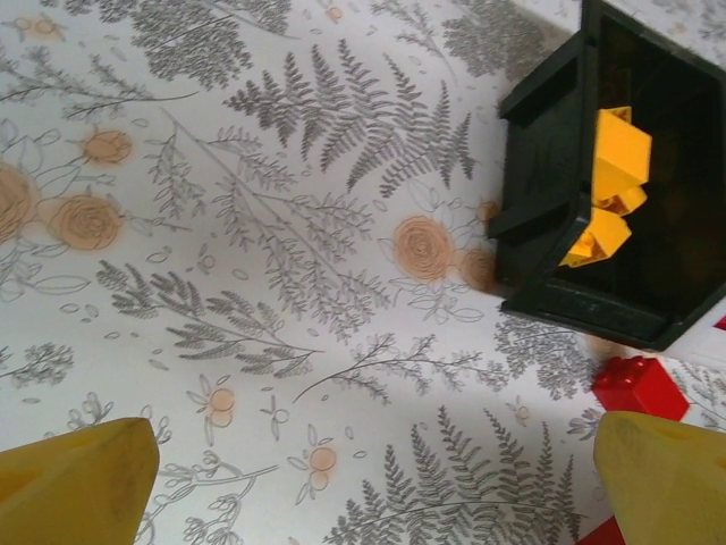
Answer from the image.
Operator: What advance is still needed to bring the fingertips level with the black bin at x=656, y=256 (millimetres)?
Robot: Approximately 194 millimetres
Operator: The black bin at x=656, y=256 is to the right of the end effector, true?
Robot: Yes
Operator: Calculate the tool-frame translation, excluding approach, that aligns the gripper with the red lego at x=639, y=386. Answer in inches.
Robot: 6.3 inches to the right; 4.1 inches down
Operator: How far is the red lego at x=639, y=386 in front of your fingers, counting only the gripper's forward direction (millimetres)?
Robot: Approximately 138 millimetres
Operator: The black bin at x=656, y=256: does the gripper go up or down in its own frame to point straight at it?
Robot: Down
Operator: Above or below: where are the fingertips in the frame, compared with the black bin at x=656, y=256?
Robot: Below
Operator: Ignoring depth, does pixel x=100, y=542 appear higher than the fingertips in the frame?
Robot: No
